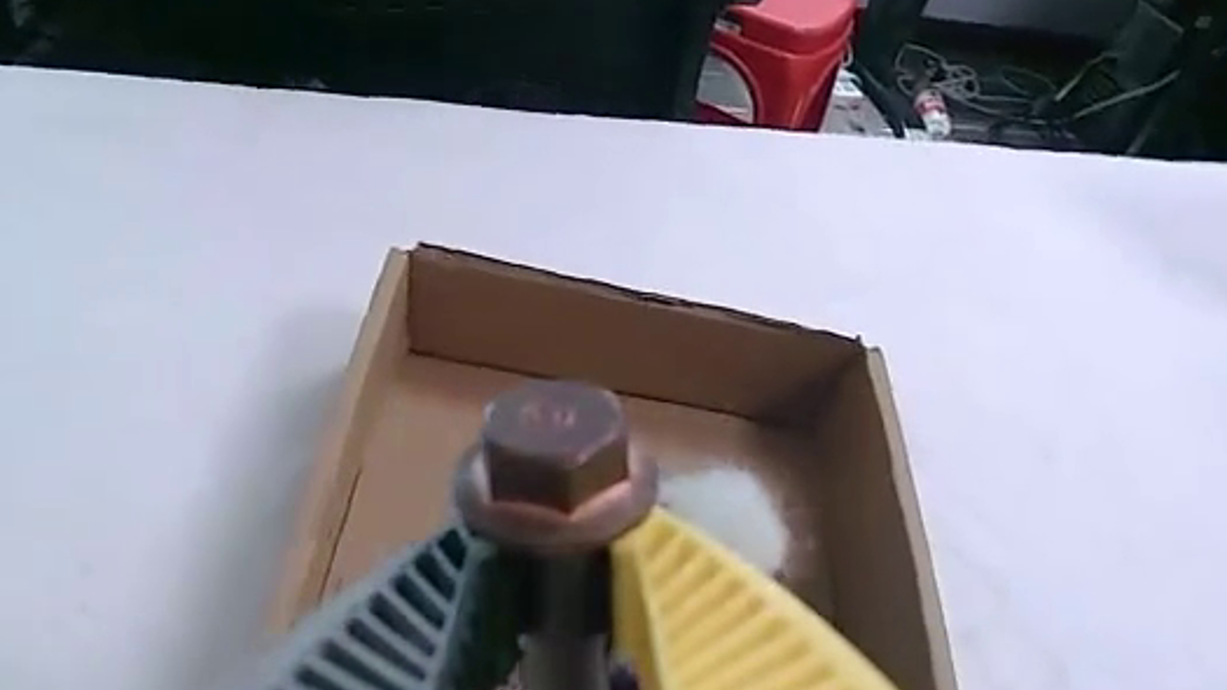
**The bolt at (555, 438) narrower than 4 centimetres?**
yes

**To end up at the bolt, does the small white tuft have to move farther from the camera or closer to it?**
closer

**To reach the bolt, which way would the cardboard box at (788, 403) need to slide across the image, right or left?**
left

